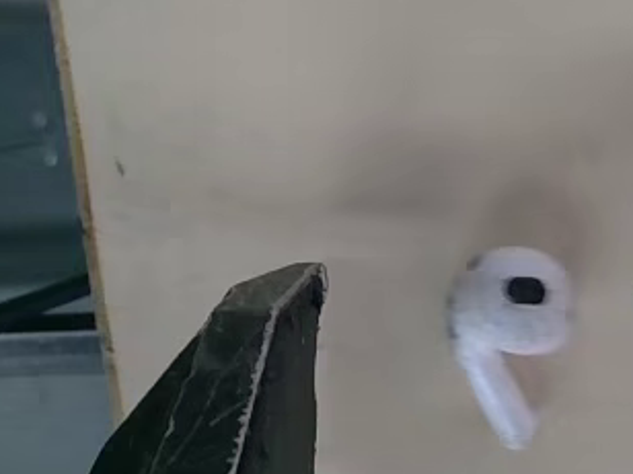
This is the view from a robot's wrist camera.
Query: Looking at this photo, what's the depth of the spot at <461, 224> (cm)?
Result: roughly 11.0 centimetres
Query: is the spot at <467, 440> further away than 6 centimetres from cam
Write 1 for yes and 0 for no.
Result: 1
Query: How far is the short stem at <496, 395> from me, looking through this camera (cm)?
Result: roughly 10.1 centimetres
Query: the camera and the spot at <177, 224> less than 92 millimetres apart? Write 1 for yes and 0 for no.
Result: 0
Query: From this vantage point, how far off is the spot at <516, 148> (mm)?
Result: roughly 107 millimetres
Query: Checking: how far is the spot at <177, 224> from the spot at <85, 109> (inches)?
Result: roughly 0.8 inches
